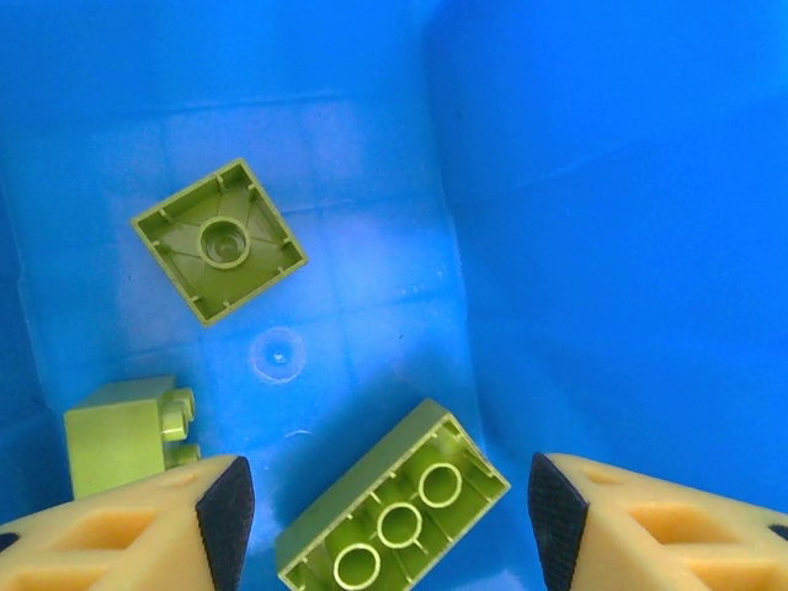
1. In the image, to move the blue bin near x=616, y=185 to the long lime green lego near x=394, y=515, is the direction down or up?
down
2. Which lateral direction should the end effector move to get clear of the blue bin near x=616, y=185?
left
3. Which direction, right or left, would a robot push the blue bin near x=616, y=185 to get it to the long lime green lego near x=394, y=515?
left
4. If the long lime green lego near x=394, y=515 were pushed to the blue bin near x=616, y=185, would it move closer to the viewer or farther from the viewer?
closer
